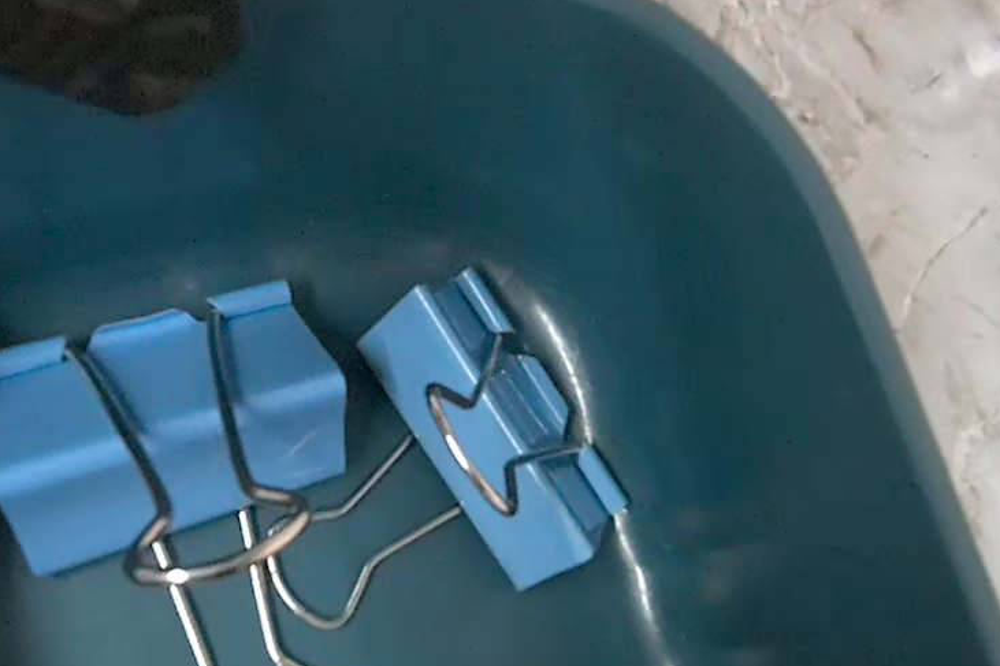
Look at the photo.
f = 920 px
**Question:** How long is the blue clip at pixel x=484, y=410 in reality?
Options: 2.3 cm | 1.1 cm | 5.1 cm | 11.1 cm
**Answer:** 5.1 cm

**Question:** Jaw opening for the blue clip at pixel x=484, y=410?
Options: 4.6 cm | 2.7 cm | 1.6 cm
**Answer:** 2.7 cm

